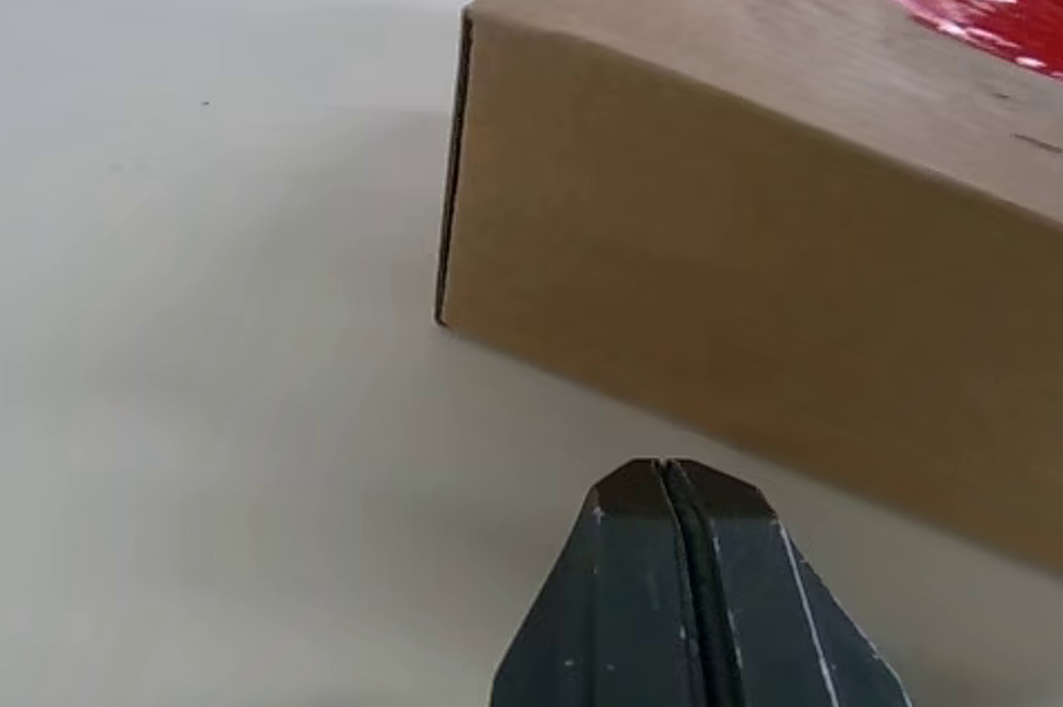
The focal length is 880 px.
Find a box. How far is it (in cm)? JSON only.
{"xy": [1028, 292], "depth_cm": 11.3}
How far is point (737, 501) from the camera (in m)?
0.078
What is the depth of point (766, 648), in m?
0.062
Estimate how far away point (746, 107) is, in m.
0.107
